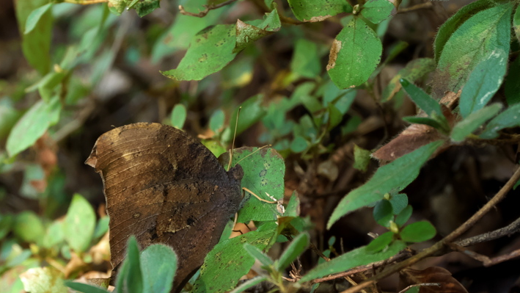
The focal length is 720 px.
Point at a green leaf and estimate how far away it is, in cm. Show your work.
Position in the image: (385, 181)
Opposite edges: (326, 223), (442, 142)
Size in pixels = √((442 - 326)² + (223 - 142)²) = 141 px
True size ≈ 3.1 cm
Depth = focal length × true size / size in pixels = 720 × 3.1 / 141 = 15.8 cm
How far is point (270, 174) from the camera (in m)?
0.196
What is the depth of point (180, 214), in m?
0.197
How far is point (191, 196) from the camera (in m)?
0.200
